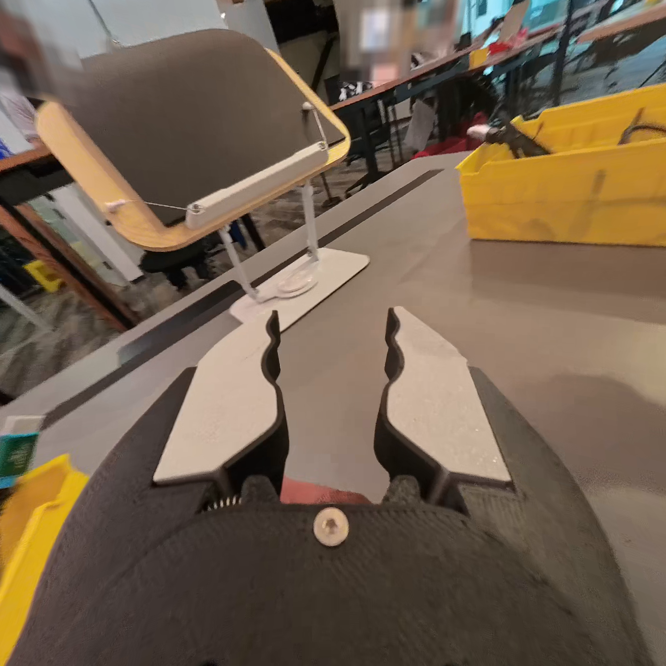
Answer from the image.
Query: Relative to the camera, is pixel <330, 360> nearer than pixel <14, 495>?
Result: No.
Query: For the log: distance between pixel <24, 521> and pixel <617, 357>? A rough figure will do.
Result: 45 cm.
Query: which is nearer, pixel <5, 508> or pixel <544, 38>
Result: Pixel <5, 508>.
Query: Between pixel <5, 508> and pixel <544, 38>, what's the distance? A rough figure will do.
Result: 445 cm.
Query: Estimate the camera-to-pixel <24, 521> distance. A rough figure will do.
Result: 19 cm.
